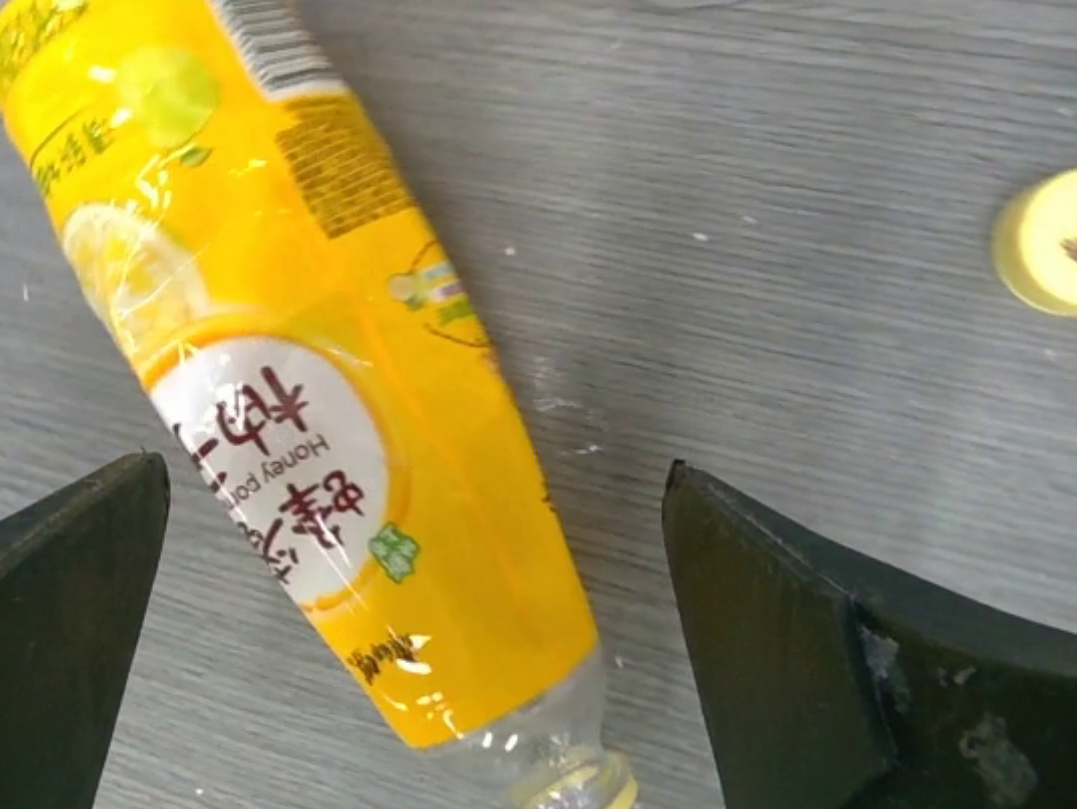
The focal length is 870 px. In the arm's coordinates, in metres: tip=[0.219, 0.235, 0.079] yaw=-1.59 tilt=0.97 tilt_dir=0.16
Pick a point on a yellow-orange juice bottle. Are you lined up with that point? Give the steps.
Yellow-orange juice bottle: at (269, 284)
Where the gripper would land if lowered straight down: (429, 480)
Offset right in the image ≈ -0.030 m
Offset up in the image ≈ 0.037 m
Image right, in the arm's axes = (cos(yaw), sin(yaw)) = (cos(-1.59), sin(-1.59)) = (-0.019, -1.000)
Image up, in the arm's axes = (-sin(yaw), cos(yaw)) = (1.000, -0.019)
Move = offset right × image right + offset up × image up = -0.030 × (-0.019, -1.000) + 0.037 × (1.000, -0.019) = (0.038, 0.029) m
Goal = tip + move = (0.219, 0.235) + (0.038, 0.029) = (0.257, 0.264) m
Distance to move = √(0.038² + 0.029²) = 0.048 m
Lined up (within 0.02 m)? 0.048 ≥ 0.02, so no
